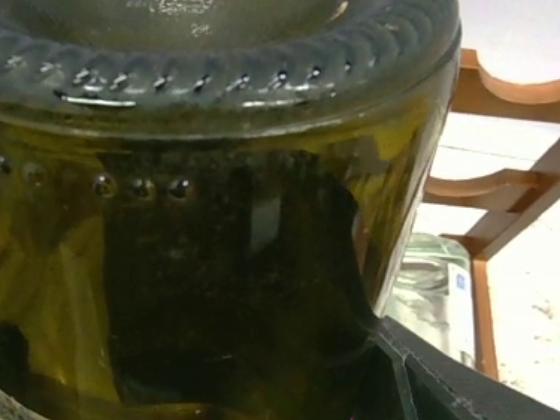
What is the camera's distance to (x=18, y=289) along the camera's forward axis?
2.79 inches

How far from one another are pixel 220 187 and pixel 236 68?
0.012 m

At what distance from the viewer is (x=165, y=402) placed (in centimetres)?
8.1

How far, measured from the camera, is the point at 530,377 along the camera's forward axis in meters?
0.574

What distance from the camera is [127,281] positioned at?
0.225 feet

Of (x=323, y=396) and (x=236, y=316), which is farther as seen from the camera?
(x=323, y=396)

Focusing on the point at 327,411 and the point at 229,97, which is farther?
the point at 327,411

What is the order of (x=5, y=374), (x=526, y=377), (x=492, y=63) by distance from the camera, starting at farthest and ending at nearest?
(x=492, y=63) → (x=526, y=377) → (x=5, y=374)

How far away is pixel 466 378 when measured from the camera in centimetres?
10.3

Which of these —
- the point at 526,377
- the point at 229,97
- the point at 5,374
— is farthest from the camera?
the point at 526,377

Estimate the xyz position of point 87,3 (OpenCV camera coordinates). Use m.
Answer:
(-0.027, -0.029, 0.090)

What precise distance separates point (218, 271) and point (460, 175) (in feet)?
2.048

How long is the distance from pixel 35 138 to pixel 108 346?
0.092 ft

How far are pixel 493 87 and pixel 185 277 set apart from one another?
35.3 centimetres

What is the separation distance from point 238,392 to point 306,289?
18mm

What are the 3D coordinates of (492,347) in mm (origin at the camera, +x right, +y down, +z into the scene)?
(170, 112, 540)

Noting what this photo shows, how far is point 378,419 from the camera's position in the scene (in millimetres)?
120

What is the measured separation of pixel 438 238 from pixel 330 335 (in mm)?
457

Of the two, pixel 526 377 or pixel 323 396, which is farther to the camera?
pixel 526 377

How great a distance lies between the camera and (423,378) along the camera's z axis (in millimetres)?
102

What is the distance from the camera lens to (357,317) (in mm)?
92

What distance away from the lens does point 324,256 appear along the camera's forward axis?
0.077 meters

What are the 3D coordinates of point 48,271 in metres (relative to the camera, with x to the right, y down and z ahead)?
(-0.025, 0.007, 0.068)
